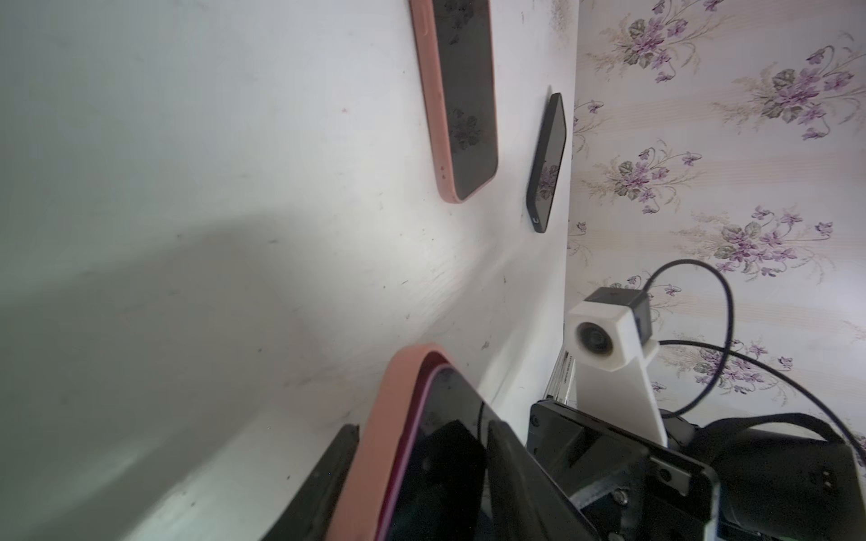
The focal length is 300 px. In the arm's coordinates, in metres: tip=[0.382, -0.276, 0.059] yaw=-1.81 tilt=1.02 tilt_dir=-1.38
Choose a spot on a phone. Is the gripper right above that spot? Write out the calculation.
Phone: at (449, 445)
Spot straight below the gripper: (428, 439)
Error right in the image ≈ -0.005 m, ignoring height (the point only appears right of the landing spot because of the viewpoint)
Error up in the image ≈ 0.005 m
Image right, in the arm's axes = (cos(yaw), sin(yaw)) = (cos(-1.81), sin(-1.81)) = (-0.237, -0.972)
Image up, in the arm's axes = (-sin(yaw), cos(yaw)) = (0.972, -0.237)
Move = error right * image right + error up * image up = -0.005 * (-0.237, -0.972) + 0.005 * (0.972, -0.237) = (0.006, 0.004) m
Goal = tip + move = (0.382, -0.276) + (0.006, 0.004) = (0.388, -0.272) m
Length of the move = sqrt(0.006^2 + 0.004^2) = 0.007 m
Lined up (within 0.02 m)? 0.007 < 0.02, so yes
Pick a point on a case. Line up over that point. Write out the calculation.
Case: at (375, 445)
Spot straight below the gripper: (428, 439)
Error right in the image ≈ -0.027 m
Error up in the image ≈ 0.014 m
Image right, in the arm's axes = (cos(yaw), sin(yaw)) = (cos(-1.81), sin(-1.81)) = (-0.237, -0.972)
Image up, in the arm's axes = (-sin(yaw), cos(yaw)) = (0.972, -0.237)
Move = error right * image right + error up * image up = -0.027 * (-0.237, -0.972) + 0.014 * (0.972, -0.237) = (0.020, 0.023) m
Goal = tip + move = (0.382, -0.276) + (0.020, 0.023) = (0.402, -0.253) m
Length of the move = sqrt(0.020^2 + 0.023^2) = 0.030 m
Already lined up (within 0.02 m)? 0.030 >= 0.02, so no
